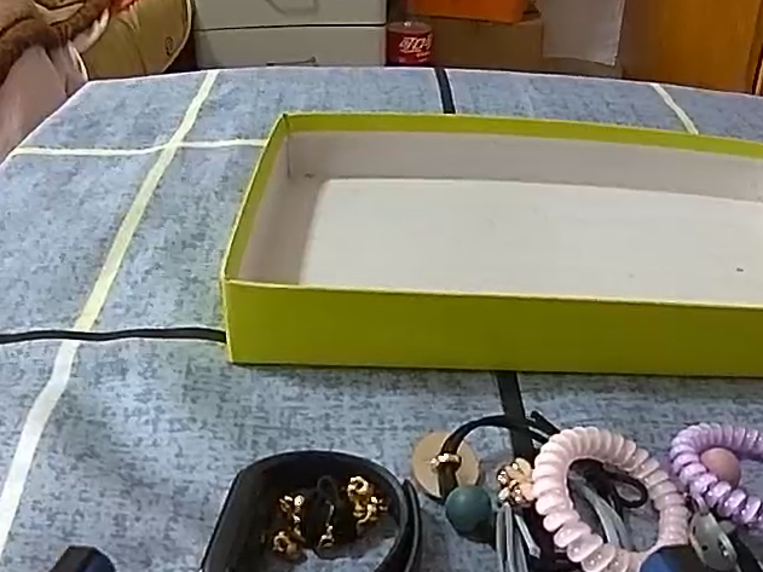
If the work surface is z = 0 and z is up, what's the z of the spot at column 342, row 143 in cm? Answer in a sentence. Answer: Its height is 1.6 cm.
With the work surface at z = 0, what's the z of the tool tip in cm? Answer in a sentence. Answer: The tips are 5.4 cm up.
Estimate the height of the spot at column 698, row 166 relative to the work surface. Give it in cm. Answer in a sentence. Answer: Its height is 1.6 cm.
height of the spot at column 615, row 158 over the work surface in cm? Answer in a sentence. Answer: Its height is 1.5 cm.
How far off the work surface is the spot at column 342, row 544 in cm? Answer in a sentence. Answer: Its height is 0.0 cm.
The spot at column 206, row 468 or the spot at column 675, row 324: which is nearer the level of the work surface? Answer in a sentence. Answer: The spot at column 206, row 468 is lower.
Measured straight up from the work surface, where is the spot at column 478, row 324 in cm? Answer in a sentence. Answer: Its height is 2.0 cm.
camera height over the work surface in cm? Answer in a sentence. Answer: It's 16.5 cm up.
